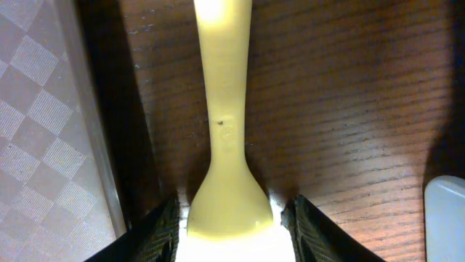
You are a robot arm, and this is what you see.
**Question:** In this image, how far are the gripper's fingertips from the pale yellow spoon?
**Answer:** 1.0 centimetres.

